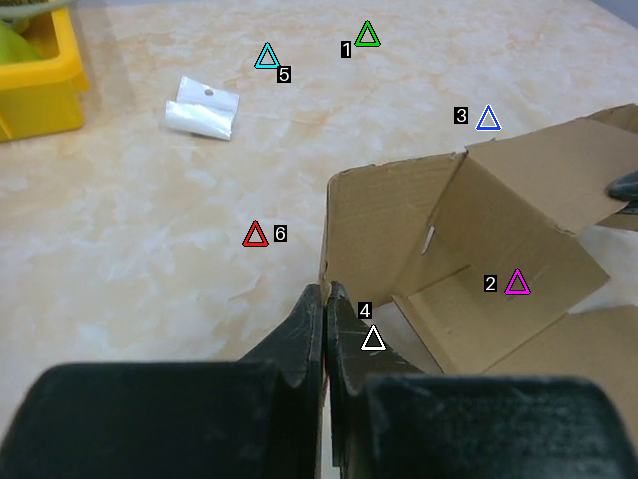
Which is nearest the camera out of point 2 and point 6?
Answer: point 2
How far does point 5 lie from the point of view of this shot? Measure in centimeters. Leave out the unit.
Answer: 42.1
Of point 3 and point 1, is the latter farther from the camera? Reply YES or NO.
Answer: YES
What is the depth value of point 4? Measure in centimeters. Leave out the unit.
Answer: 9.3
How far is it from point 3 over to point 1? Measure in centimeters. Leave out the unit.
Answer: 18.0
